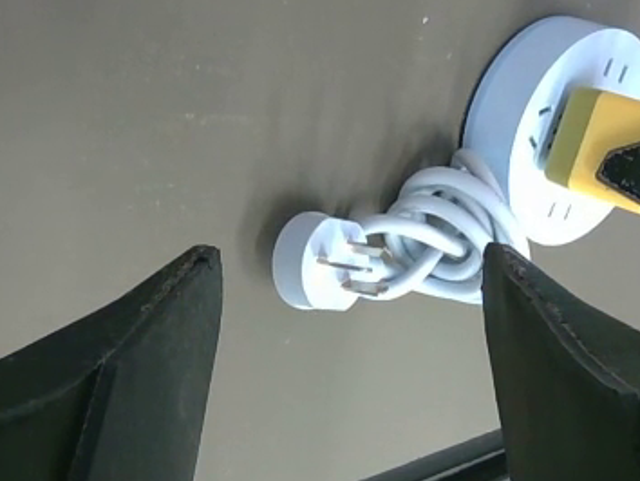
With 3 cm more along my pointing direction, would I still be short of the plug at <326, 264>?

Yes.

